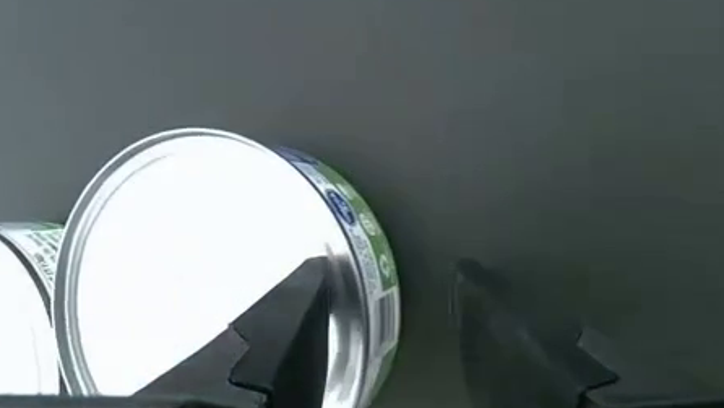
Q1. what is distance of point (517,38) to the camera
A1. Approximately 131 mm.

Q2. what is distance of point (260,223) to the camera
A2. Approximately 119 mm.

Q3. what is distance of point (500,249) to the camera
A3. Approximately 131 mm.

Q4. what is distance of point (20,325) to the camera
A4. Approximately 144 mm.

